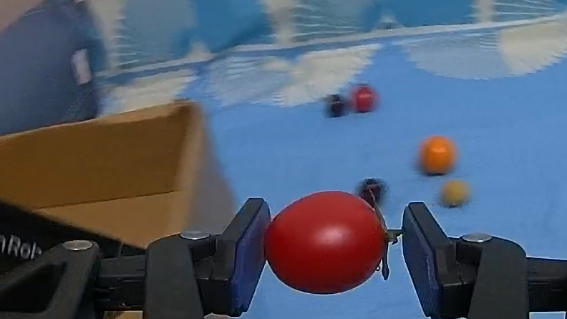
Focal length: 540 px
Input: Would you mind estimating how wide the red tomato located at column 324, row 242 is in centimeters? No need to be exact. Leave out the unit.
Output: 3
Input: Could you work out the distance between the cardboard box located at column 137, row 178 and the red tomato located at column 324, row 242 in centimeters? No need to be exact. Leave out the unit.
Output: 47
